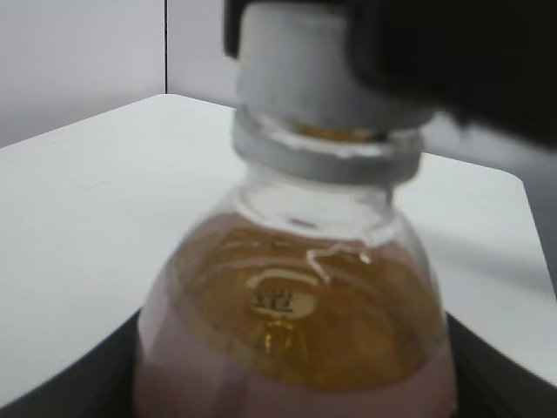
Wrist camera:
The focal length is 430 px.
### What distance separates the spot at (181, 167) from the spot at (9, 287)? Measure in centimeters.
~23.2 cm

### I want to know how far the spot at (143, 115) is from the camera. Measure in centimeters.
~63.3 cm

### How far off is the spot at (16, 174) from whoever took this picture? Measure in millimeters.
~437 mm

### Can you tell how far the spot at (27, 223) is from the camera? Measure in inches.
~14.5 in

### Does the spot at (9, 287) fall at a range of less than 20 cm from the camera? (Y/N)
N

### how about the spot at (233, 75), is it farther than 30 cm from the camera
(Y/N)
Y

